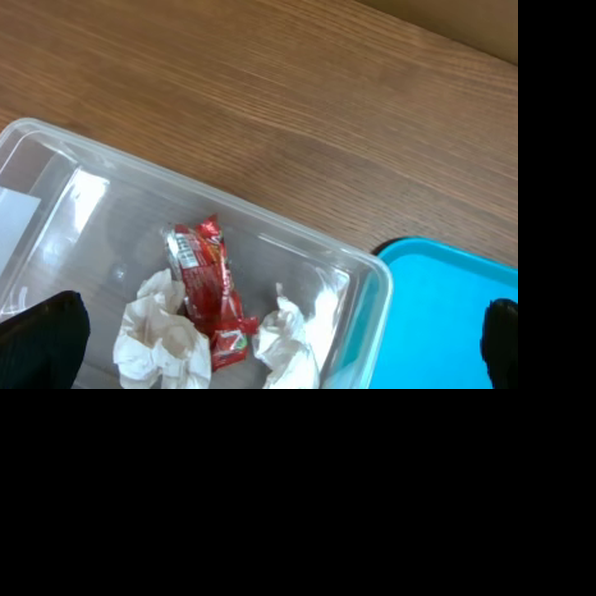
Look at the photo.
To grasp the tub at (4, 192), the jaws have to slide left.
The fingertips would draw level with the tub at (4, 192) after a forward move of 218 mm.
